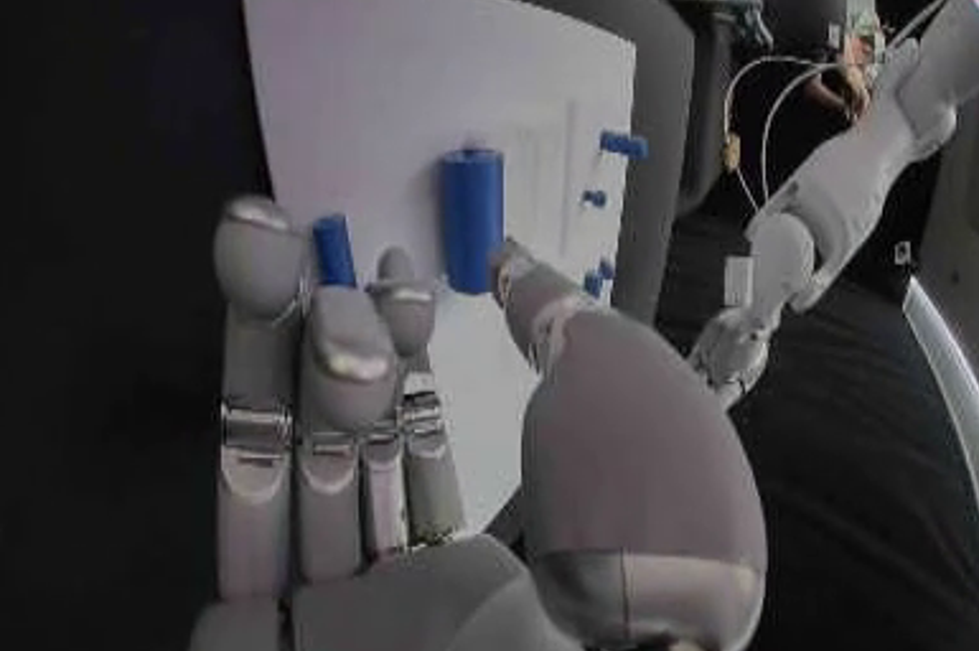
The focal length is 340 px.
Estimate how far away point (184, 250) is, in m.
0.097
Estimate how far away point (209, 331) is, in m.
0.112
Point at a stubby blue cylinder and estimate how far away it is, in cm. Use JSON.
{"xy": [474, 179], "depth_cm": 14.8}
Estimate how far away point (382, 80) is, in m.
0.129
